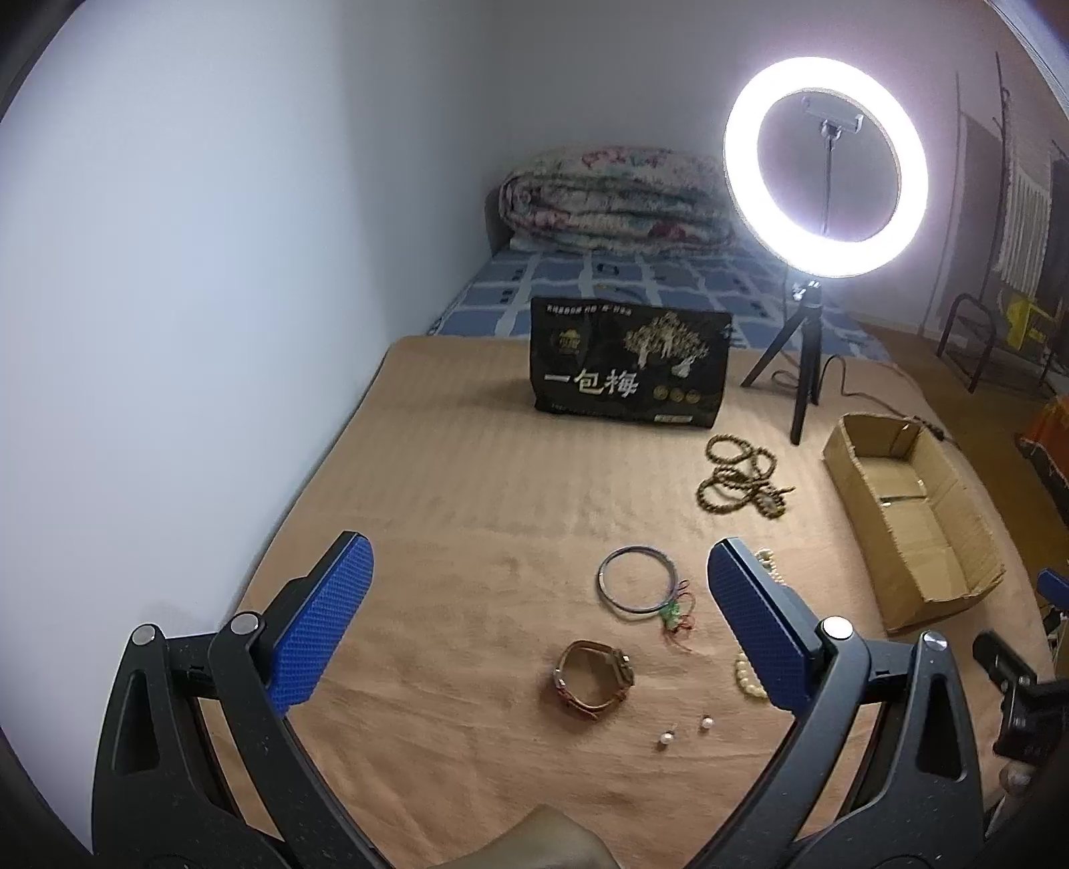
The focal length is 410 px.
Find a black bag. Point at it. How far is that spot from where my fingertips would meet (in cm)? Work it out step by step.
Where the fingertips would meet: pixel (535, 529), depth ~ 13.1 cm
Black bag: pixel (614, 360), depth ~ 47.8 cm
Ahead = object depth - fingertip depth = 47.8 - 13.1 = 34.7 cm
Right of the fingertips ~ 9.2 cm
Down from the fingertips ~ -10.7 cm
Total distance = sqrt(ahead**2 + right**2 + down**2) = sqrt(34.7**2 + 9.2**2 + (-10.7)**2) = 37.5 cm
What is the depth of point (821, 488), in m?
0.392
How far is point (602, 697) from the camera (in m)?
0.254
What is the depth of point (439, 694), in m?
0.258
